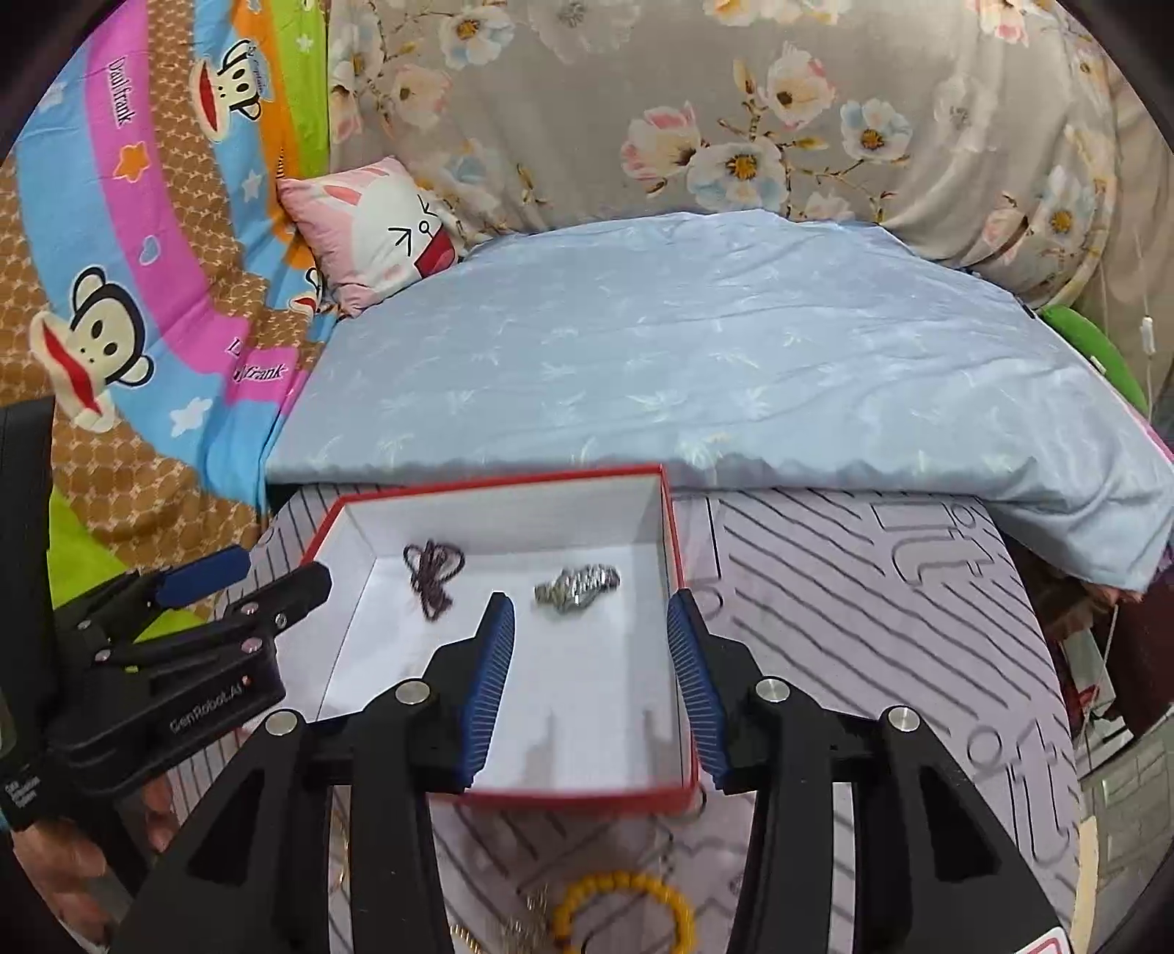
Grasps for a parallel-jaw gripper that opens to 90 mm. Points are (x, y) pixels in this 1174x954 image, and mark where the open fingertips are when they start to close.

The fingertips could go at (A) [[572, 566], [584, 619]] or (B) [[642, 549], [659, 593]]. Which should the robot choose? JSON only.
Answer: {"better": "A", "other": "misses"}

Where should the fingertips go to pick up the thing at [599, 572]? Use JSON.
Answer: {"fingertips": [[559, 568], [575, 624]]}

